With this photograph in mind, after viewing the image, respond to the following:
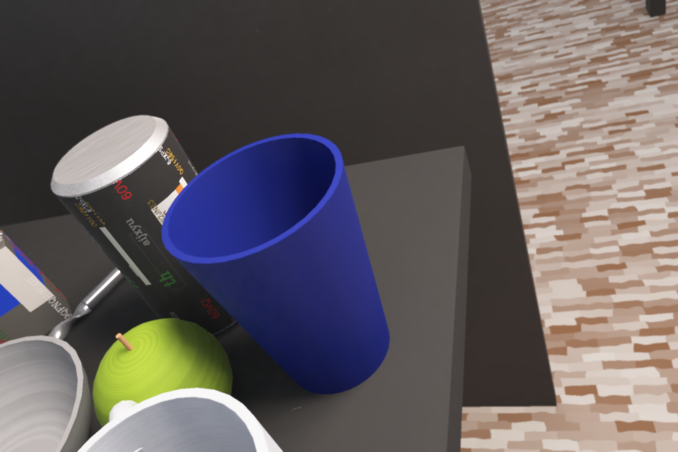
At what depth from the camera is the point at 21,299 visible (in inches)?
15.06

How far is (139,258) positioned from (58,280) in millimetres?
197

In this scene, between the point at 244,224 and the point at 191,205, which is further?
the point at 244,224

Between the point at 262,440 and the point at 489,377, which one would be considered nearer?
the point at 262,440

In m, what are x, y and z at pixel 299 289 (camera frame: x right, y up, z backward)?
(-0.015, -0.025, -0.223)

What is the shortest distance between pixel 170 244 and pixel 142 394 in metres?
0.07

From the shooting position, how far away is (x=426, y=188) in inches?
14.79

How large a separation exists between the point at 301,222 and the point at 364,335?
0.08 meters

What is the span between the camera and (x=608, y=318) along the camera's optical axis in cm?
103.6

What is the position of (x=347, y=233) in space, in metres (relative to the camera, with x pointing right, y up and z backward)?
(0.003, -0.003, -0.230)

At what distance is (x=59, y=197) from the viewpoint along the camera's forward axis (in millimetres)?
278

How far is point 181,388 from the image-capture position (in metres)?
0.25

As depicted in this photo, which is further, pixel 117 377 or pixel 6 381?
pixel 6 381

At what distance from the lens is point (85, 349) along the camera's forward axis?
373 millimetres

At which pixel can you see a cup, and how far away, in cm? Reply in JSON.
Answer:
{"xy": [293, 273], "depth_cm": 21.6}

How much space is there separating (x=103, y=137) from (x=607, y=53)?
1.73 metres

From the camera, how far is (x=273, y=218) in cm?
28.6

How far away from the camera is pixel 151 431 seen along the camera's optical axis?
0.623 feet
